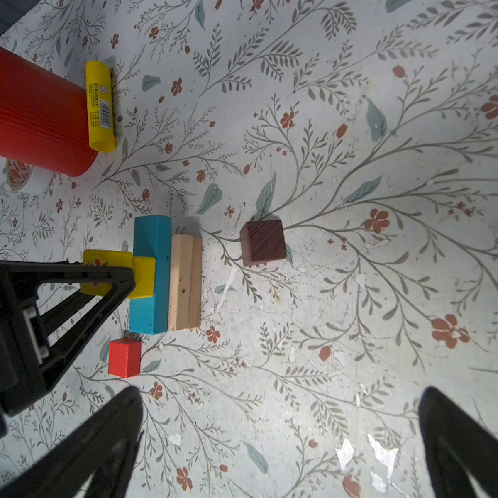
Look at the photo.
What vertical jog, in the gripper's own frame, puts the fingertips in line with the yellow tube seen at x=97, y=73? A rough figure will do. up: 11 centimetres
Say the depth of the yellow tube. A rough figure will do. 32 centimetres
you're the gripper. is the red cube seen at x=125, y=348 less than 57 centimetres from your fingertips? yes
Measure the gap from the fingertips to the yellow cube seen at x=142, y=263. A rough figure will do. 16 centimetres
Identify whether the blue plank is left or right of the gripper in the image. left
